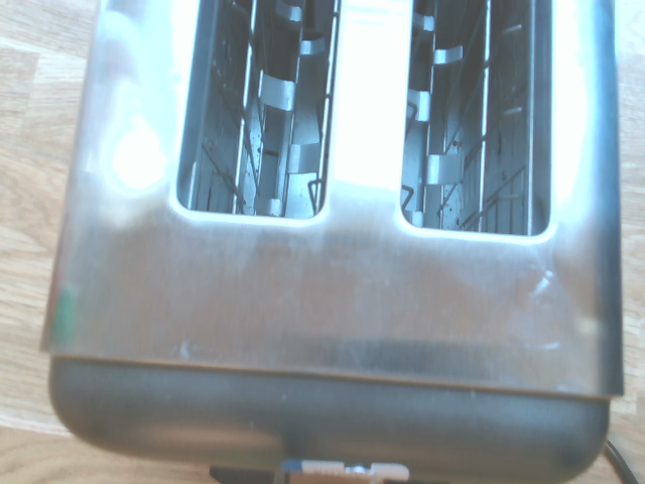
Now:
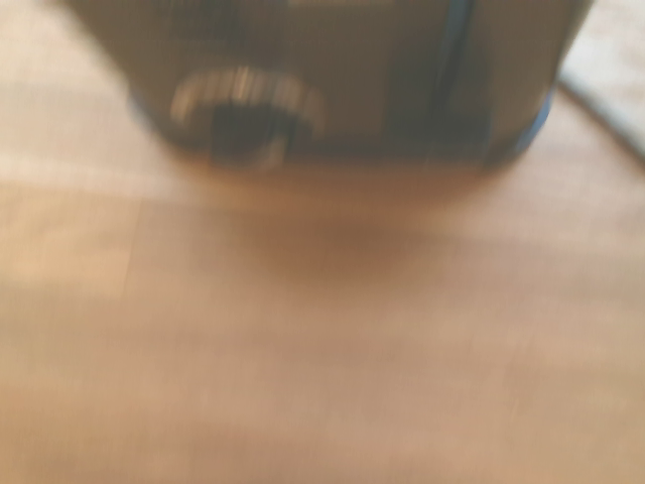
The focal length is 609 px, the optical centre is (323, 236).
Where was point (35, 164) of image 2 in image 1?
[38, 431]
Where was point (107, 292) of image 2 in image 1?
out of view
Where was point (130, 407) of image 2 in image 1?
out of view
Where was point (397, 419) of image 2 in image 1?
out of view
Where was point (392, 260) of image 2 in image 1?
out of view
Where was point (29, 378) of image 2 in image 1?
out of view
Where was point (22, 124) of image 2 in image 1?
[25, 390]
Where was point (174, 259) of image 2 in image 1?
out of view
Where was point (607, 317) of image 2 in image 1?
out of view
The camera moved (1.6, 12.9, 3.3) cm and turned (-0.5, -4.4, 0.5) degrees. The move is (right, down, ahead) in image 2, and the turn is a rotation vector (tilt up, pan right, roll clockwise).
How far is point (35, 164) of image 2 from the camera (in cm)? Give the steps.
Match in image 1: (38, 431)
Lens distortion: small
With the camera's turn undone = (38, 431) rotated by (0.5, 4.4, -0.5) degrees = (95, 421)
Parallax in y = 421 − 164 = 257 px
Pixels from centre = 421 − 236 = 185 px
Depth = (focal length × move down − pixels from centre × move ahead) ÷ parallax = (609 × 12.9 − 185 × 3.3) ÷ 257 = (7856.1 − 610.5) ÷ 257 = 7245.6 ÷ 257 = 28.2 cm
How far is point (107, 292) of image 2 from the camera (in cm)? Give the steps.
Match in image 1: out of view, so can't triangulate
Estimated depth ≈ 26.8 cm
